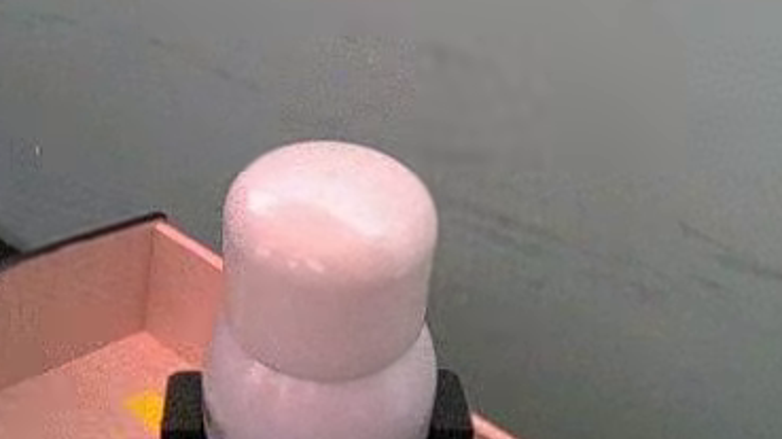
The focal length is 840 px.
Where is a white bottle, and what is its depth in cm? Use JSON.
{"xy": [318, 370], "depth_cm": 12.5}
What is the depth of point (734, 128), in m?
0.275
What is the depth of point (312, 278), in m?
0.117
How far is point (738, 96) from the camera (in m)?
0.272
